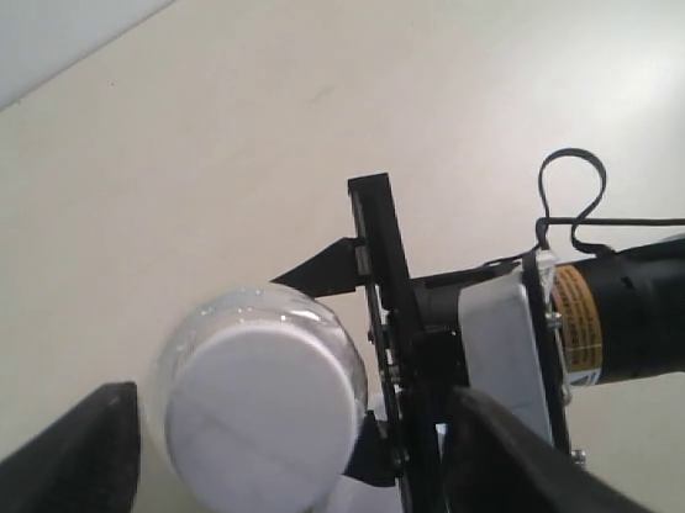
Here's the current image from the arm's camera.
Is the gripper currently to the right of the label, so that it must move left? Return a boolean.
False
would 20 centimetres of forward travel leave the gripper short of the label
Return a boolean.
False
